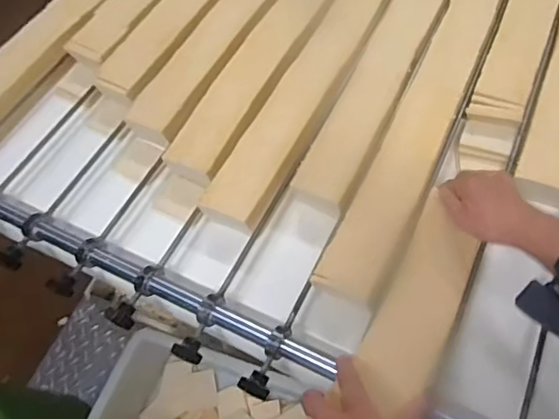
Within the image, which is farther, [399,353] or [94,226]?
[94,226]

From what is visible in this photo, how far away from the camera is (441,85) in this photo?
2.250 feet

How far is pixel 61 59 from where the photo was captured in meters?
0.917

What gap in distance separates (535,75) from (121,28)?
0.686 metres

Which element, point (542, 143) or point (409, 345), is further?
point (542, 143)

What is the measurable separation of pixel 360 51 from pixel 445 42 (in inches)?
5.22

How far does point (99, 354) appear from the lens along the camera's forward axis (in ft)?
5.674

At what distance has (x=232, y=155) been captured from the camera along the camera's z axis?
0.752 metres

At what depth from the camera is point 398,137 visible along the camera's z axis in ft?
2.203

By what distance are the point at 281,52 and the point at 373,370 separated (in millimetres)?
527

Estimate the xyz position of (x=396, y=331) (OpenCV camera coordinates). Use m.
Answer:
(0.132, 0.136, 0.553)

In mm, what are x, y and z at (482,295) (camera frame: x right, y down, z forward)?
(249, 106, 588)

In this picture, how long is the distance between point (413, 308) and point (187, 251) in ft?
1.045

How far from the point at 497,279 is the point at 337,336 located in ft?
0.682

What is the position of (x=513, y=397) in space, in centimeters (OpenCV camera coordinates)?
(26.6, 21.5, 54.6)

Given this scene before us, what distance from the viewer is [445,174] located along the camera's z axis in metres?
0.674

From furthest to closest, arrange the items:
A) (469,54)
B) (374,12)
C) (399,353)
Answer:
(374,12) → (469,54) → (399,353)

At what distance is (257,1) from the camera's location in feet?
2.939

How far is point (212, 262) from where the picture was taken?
28.54 inches

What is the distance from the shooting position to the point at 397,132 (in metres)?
0.675

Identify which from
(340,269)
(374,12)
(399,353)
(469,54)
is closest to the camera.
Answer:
(399,353)

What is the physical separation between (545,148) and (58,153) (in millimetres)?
734

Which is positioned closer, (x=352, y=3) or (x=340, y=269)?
(x=340, y=269)
